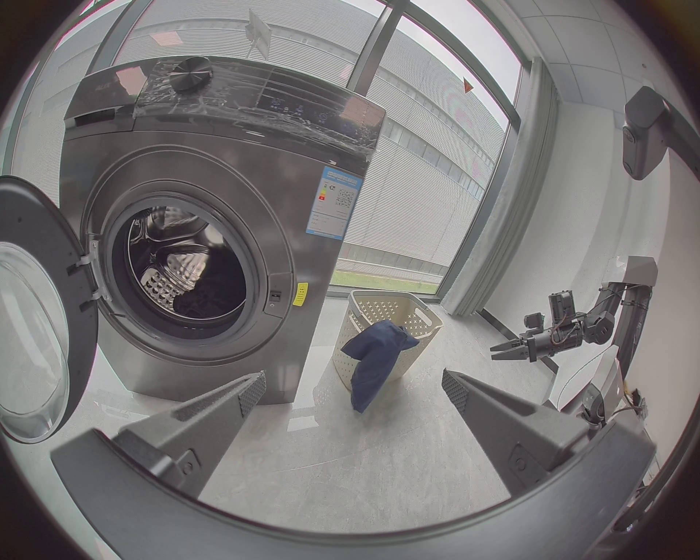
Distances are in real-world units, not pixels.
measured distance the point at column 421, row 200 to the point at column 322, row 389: 132cm
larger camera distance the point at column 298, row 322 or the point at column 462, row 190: The point at column 462, row 190
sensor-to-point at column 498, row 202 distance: 126cm
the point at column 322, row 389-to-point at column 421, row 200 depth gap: 59cm
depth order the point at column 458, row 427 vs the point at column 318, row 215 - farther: The point at column 458, row 427
